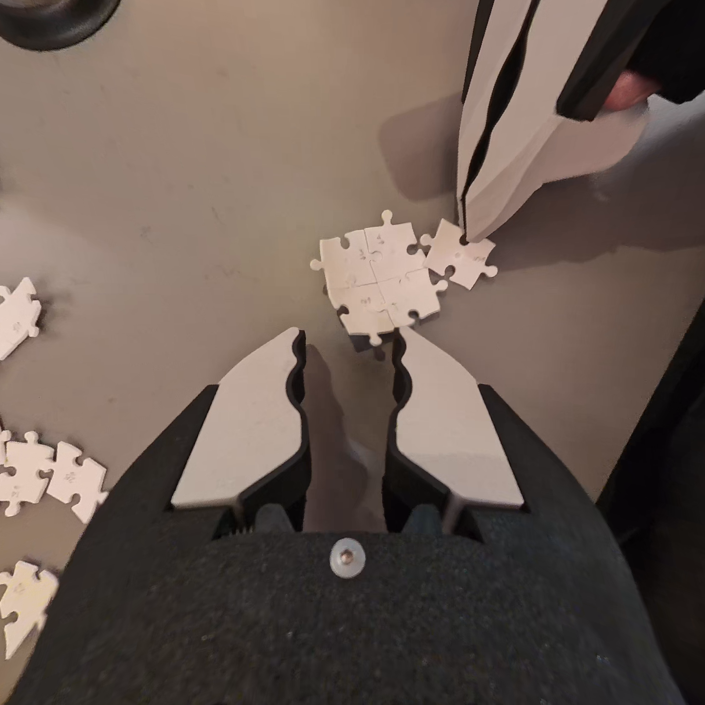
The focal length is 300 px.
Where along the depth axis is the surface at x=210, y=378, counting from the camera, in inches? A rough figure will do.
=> Roughly 6 inches
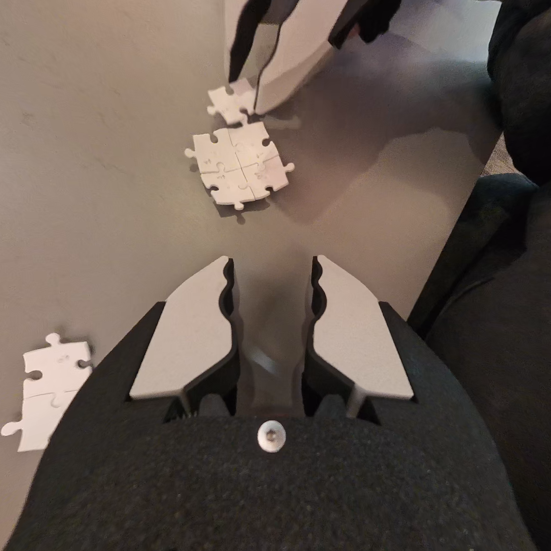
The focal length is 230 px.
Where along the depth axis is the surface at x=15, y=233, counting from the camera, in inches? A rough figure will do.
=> Roughly 5 inches
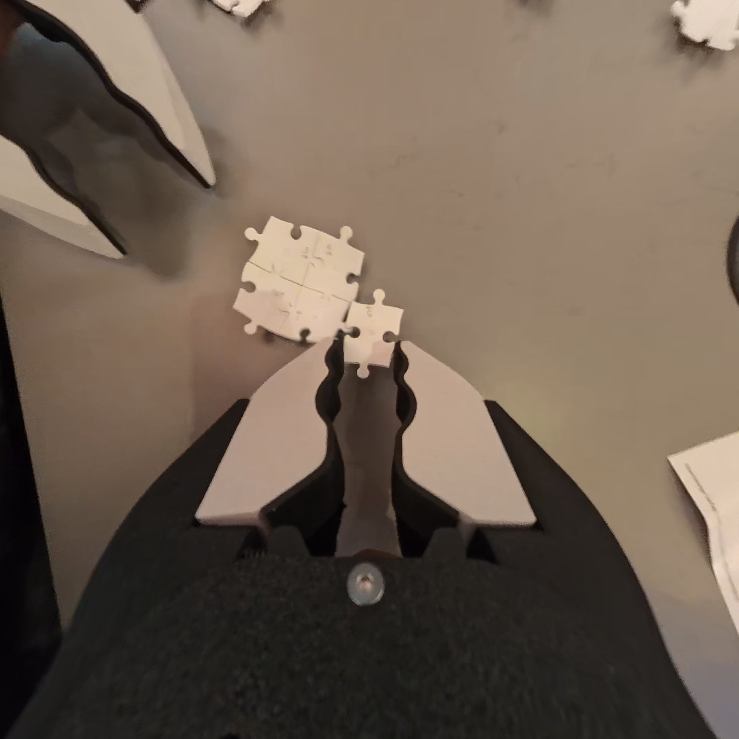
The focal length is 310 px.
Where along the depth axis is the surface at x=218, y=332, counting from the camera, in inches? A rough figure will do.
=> Roughly 6 inches
